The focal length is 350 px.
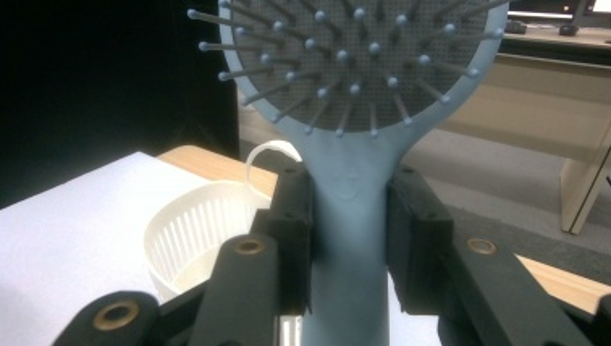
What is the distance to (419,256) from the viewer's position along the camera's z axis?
0.075 m

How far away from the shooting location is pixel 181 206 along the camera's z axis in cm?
31.6

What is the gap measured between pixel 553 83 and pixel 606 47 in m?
0.196

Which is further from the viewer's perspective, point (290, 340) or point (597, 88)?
point (597, 88)

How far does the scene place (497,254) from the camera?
67 millimetres

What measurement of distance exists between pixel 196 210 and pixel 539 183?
2.075 meters

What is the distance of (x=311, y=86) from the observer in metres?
0.084

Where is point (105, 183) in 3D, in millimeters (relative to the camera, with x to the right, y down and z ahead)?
(-297, 16, 528)

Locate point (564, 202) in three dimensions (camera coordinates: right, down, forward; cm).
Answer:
(121.0, 14.0, 159.9)

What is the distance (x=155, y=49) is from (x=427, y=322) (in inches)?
45.56

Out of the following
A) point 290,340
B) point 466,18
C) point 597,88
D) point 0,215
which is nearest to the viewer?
point 466,18

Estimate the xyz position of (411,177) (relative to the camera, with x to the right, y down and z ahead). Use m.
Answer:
(0.028, 0.001, 0.093)

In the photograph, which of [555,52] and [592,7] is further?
[592,7]

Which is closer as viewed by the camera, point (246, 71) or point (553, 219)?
point (246, 71)

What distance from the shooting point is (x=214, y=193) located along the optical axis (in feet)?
1.099

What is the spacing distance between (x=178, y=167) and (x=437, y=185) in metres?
1.551

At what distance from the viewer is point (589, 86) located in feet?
4.060

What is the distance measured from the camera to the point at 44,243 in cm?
41.3

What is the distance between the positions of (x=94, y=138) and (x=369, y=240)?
1.180 m

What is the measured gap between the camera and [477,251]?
0.068 m

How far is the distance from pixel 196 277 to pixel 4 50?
2.873ft

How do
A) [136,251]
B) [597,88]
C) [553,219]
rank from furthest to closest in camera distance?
1. [553,219]
2. [597,88]
3. [136,251]

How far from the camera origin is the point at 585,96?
1.258 metres
